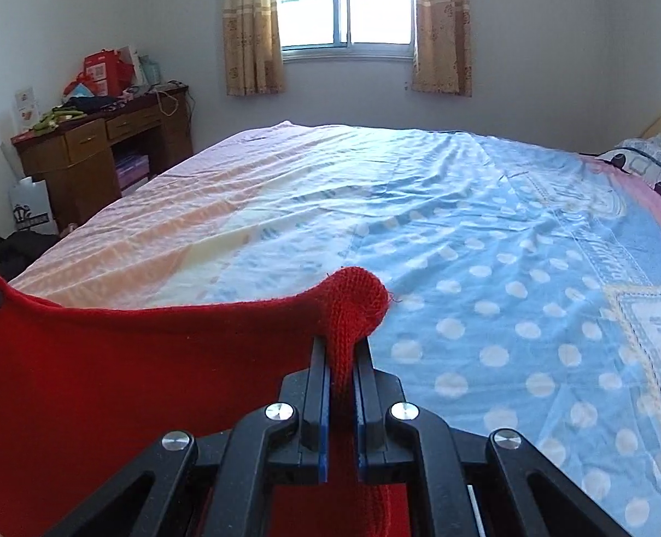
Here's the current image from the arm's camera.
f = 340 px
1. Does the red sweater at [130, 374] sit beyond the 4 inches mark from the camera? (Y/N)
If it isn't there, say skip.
Y
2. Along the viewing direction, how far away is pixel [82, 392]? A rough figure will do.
Roughly 6 inches
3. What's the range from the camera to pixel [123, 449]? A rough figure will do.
Roughly 5 inches
